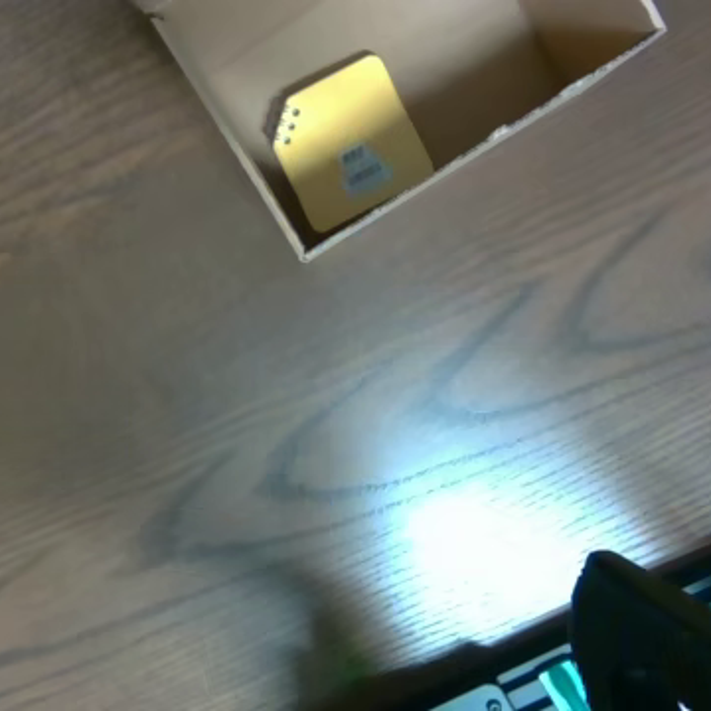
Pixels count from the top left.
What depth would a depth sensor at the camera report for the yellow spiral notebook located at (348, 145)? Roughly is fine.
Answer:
It's roughly 382 mm from the lens.
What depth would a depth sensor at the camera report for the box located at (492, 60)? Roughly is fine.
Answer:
It's roughly 380 mm from the lens.
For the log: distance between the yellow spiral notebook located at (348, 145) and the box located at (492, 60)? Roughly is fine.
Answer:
About 100 mm, straight-line.
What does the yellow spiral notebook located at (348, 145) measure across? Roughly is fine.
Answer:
Probably around 78 mm.
